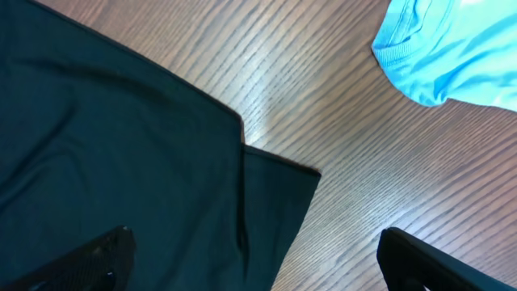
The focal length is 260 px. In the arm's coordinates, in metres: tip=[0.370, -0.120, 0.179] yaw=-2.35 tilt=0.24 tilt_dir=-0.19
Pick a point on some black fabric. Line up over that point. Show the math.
Black fabric: pixel (124, 154)
Where the gripper would land: (280, 137)
Offset right in the picture ≈ -0.180 m
Offset up in the picture ≈ -0.026 m
Picture right, in the arm's axes = (cos(yaw), sin(yaw)) = (cos(-2.35), sin(-2.35)) = (-0.703, -0.711)
Picture up, in the arm's axes = (-sin(yaw), cos(yaw)) = (0.711, -0.703)
Move = offset right · picture right + offset up · picture up = -0.180 · (-0.703, -0.711) + (-0.026) · (0.711, -0.703) = (0.108, 0.146) m
Goal = tip + move = (0.370, -0.120) + (0.108, 0.146) = (0.478, 0.026) m
Length of the move = √(0.108² + 0.146²) = 0.182 m
Lined up already (within 0.02 m)? 0.182 ≥ 0.02, so no
